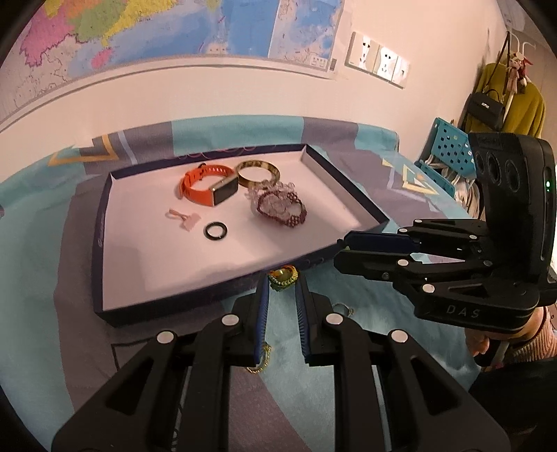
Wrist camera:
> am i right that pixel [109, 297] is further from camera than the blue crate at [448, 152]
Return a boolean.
false
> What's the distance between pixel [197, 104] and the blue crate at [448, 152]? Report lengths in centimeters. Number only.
90.0
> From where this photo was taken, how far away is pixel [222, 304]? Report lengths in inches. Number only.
6.3
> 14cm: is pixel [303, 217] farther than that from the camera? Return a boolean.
true
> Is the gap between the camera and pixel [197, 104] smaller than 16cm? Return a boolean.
false
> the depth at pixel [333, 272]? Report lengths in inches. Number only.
8.0
